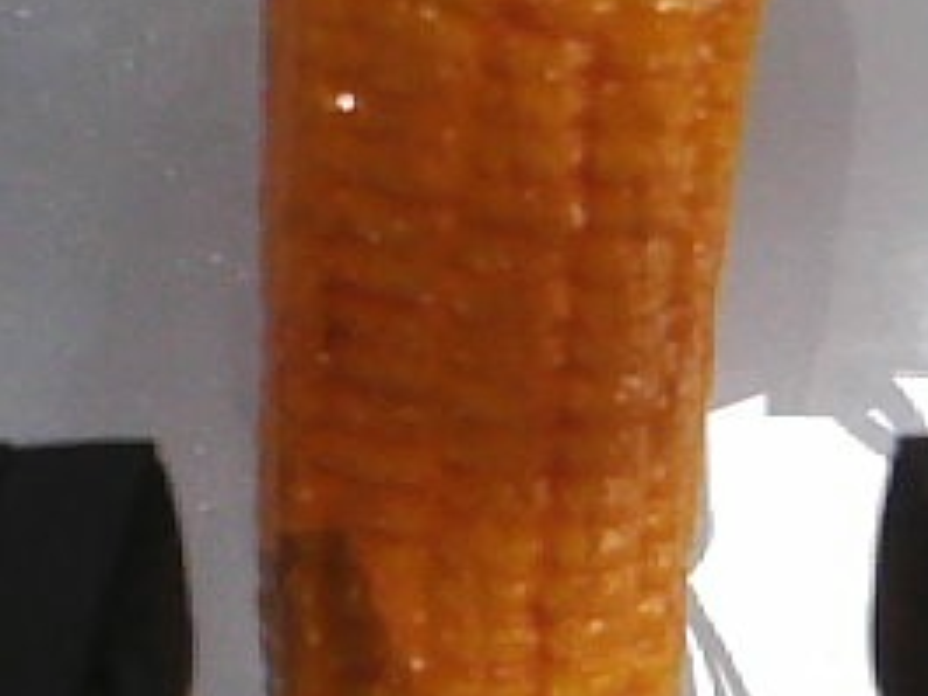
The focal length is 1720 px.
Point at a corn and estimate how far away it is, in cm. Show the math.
Pixel: (516, 292)
Edges: (265, 279), (717, 337)
Size in the image = sqrt((717 - 265)^2 + (337 - 279)^2) = 456 px
Real size: about 3.9 cm
Depth = focal length * real size / size in the image = 1720 * 3.9 / 456 = 14.7 cm
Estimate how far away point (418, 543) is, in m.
0.144
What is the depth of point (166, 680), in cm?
10.9
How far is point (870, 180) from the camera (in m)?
0.183
